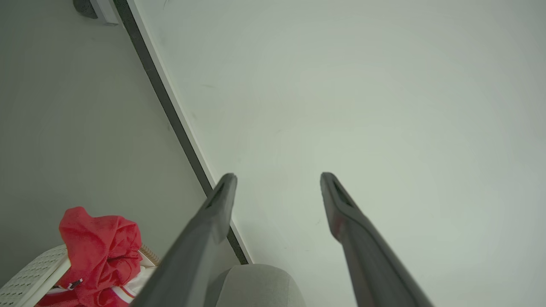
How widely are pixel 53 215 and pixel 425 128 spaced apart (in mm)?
993

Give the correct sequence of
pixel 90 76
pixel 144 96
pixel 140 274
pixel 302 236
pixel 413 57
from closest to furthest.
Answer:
pixel 140 274 < pixel 90 76 < pixel 413 57 < pixel 144 96 < pixel 302 236

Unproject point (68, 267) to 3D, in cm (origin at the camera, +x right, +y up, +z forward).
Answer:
(-26.9, -13.7, 25.7)

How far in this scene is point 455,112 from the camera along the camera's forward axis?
2.076ft

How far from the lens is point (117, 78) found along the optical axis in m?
0.578

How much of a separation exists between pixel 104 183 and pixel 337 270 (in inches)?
39.78

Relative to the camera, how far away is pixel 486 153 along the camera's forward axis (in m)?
0.675

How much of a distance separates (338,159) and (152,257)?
2.044ft

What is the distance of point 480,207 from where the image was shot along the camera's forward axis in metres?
0.763

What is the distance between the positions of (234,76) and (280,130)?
0.757 feet

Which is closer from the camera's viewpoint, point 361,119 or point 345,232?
point 345,232

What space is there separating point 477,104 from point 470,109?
2.3cm

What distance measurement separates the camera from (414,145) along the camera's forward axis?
0.696 meters

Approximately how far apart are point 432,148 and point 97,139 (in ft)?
3.264

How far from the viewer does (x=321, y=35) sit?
58.8 cm

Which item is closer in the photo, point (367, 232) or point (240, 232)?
point (367, 232)

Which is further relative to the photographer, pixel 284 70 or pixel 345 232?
pixel 284 70

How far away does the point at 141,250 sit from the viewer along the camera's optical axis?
15.59 inches

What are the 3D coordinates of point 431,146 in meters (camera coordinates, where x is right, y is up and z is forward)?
(0.539, 0.056, 0.690)

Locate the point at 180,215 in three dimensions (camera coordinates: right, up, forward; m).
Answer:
(-0.325, -0.184, 0.725)

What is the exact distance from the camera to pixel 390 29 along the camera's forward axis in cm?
56.1

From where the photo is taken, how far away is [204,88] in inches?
27.35

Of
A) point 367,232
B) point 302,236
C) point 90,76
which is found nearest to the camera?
point 367,232
